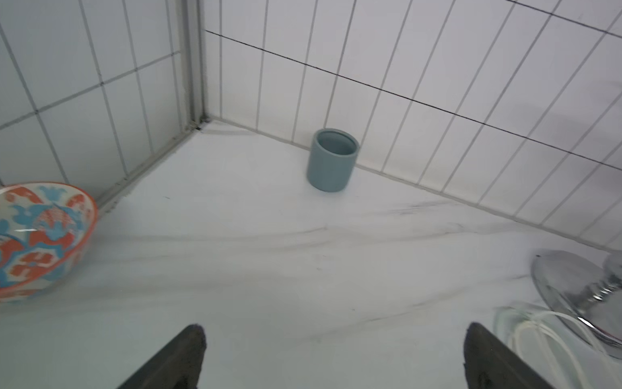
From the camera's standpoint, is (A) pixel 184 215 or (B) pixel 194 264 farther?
(A) pixel 184 215

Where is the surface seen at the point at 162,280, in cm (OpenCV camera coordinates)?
(-14.6, 7.9, 28.0)

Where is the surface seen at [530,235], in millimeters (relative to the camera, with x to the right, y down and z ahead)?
(402, 70, 481)

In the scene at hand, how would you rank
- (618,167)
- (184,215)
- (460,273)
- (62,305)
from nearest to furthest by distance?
(62,305)
(184,215)
(460,273)
(618,167)

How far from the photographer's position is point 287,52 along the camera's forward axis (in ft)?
1.392

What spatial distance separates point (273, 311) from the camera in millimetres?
283

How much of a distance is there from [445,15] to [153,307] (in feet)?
1.559

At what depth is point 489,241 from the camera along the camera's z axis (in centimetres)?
43.9

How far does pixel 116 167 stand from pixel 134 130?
5.9 cm

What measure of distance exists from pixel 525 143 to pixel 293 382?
48.0 centimetres

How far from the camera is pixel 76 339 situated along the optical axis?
233 millimetres

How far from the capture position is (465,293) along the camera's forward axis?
35.6cm

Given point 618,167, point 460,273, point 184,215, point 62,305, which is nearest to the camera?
point 62,305

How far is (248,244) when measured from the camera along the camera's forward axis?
331 millimetres

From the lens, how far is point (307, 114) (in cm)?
47.9

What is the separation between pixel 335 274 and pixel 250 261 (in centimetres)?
10.1

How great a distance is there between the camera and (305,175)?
17.22 inches

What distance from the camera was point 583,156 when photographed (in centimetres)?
42.4

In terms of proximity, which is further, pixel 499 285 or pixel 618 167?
pixel 618 167

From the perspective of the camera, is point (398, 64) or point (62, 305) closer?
point (62, 305)

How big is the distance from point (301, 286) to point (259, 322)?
0.058 metres

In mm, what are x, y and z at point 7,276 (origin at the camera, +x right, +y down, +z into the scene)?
(-255, 64, 244)

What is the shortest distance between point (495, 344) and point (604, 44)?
0.493 m
